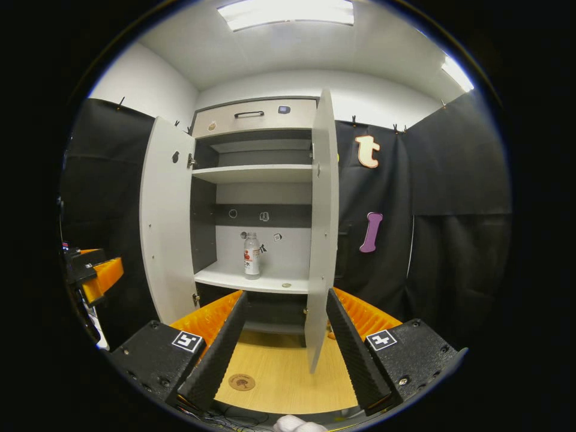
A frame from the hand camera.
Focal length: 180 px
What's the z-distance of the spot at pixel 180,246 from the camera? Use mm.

575 mm.

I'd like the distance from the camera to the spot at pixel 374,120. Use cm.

106.7 cm.

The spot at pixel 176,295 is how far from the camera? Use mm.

499 mm.

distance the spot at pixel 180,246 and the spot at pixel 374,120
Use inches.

59.8 in.

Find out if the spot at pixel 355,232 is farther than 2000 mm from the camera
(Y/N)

N.

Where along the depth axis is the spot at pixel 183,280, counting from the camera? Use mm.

563 mm.

